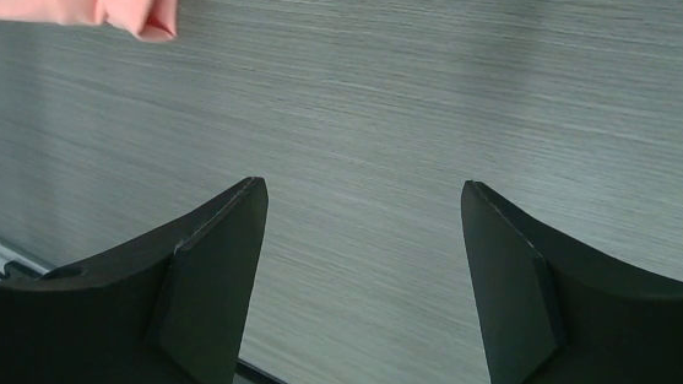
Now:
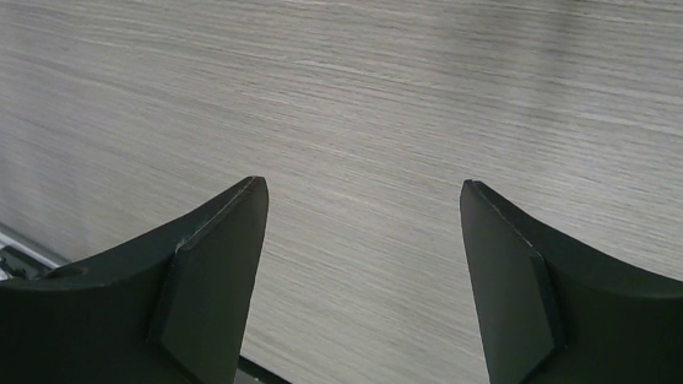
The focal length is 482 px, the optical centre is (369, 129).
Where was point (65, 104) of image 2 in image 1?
[96, 120]
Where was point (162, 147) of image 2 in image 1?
[188, 159]
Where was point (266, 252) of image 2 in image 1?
[280, 255]
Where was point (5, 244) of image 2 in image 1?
[9, 259]
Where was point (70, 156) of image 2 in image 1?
[94, 169]
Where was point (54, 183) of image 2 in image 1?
[73, 196]
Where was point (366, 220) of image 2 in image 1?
[377, 222]
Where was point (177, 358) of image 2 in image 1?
on the gripper
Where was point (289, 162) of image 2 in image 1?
[310, 170]
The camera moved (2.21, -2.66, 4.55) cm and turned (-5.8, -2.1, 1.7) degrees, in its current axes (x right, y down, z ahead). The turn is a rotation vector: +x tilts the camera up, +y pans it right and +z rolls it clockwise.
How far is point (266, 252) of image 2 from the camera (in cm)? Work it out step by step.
Match in image 1: (280, 255)
Lens distortion: small
Without the rotation = (280, 255) rotated by (5.8, 2.1, -1.7) degrees = (303, 206)
Shift in y = 206 − 252 = -46 px
Pixels from centre = 206 − 129 = 77 px
Depth = (focal length × move down − pixels from centre × move ahead) / shift = (482 × (-2.66) − 77 × 4.55) / (-46) = (-1282.12 − 350.35) / (-46) = -1632.47 / (-46) = 35.5 cm
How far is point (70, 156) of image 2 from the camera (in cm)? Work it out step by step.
Match in image 1: (94, 169)
Lens distortion: small
Without the rotation = (94, 169) rotated by (5.8, 2.1, -1.7) degrees = (119, 127)
Shift in x = 119 − 70 = 49 px
Pixels from centre = 119 − 369 = -250 px
Depth = (focal length × move right − pixels from centre × move ahead) / shift = (482 × 2.21 − (-250) × 4.55) / 49 = (1065.22 − (-1137.5)) / 49 = 2202.72 / 49 = 45.0 cm
